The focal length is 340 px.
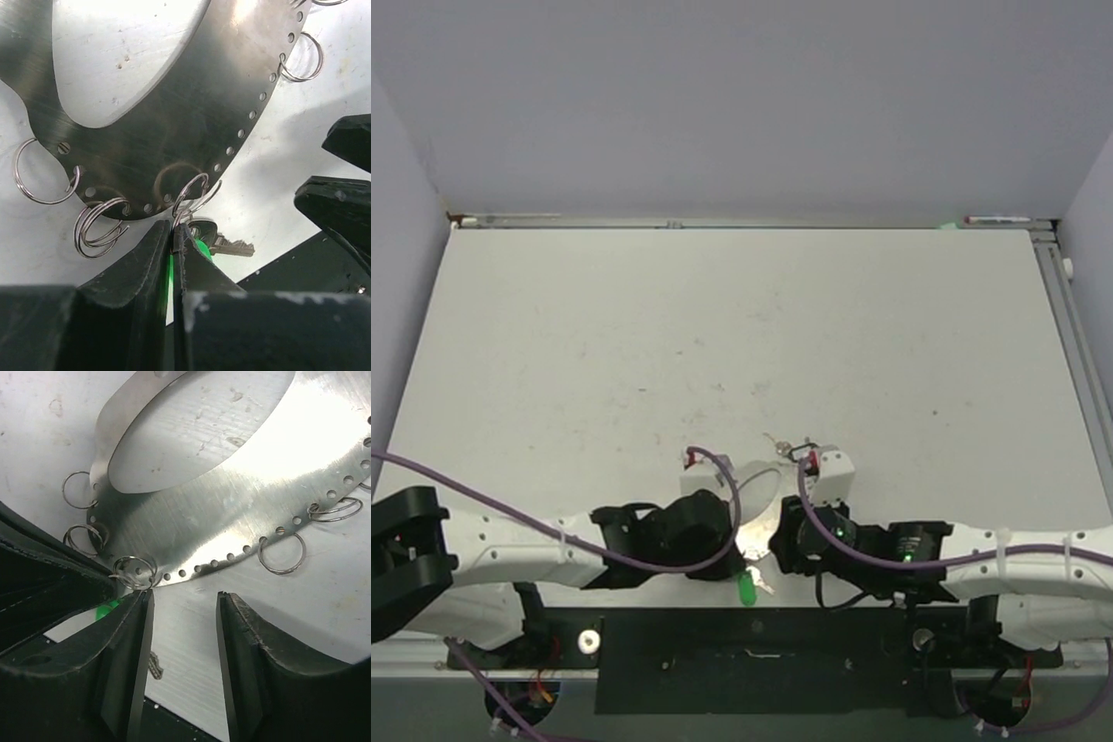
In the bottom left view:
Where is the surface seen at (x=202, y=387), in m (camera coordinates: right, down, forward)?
(0.009, -0.090, 0.179)

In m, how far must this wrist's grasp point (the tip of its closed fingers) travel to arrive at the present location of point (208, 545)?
0.041

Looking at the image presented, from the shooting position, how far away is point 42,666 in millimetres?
67

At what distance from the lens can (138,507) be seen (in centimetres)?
19.5

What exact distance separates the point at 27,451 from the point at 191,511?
12.5 centimetres

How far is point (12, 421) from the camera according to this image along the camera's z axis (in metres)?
0.229

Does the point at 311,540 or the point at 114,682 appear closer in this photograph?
the point at 114,682

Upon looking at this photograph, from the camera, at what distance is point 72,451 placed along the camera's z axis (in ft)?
0.695

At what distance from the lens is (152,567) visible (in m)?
0.190

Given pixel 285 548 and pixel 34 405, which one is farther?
pixel 34 405

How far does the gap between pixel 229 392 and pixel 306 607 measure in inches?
4.62

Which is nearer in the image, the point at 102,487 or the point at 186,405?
the point at 186,405

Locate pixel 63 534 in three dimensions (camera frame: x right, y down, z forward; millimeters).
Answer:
(-79, -14, 218)

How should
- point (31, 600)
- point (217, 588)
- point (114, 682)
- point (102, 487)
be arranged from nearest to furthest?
point (114, 682)
point (31, 600)
point (217, 588)
point (102, 487)

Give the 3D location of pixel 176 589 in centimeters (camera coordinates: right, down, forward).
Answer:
(-0.5, 1.9, 19.1)

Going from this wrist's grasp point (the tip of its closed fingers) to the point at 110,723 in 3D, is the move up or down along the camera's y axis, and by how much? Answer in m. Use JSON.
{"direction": "down", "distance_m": 0.019}

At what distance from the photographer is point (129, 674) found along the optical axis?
99 millimetres

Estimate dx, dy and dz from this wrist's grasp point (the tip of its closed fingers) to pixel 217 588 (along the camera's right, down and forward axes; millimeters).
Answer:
(18, -1, 33)

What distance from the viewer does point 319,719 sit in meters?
0.048

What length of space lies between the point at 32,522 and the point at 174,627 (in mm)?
121

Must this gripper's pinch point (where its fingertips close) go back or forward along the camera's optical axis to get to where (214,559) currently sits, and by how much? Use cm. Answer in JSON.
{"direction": "forward", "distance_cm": 3.1}

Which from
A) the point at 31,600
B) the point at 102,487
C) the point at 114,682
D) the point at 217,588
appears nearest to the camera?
the point at 114,682

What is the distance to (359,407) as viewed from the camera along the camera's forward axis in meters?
0.151

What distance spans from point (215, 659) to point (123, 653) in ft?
0.347

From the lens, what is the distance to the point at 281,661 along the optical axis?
7.1 centimetres

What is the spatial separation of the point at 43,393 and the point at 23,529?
0.115m
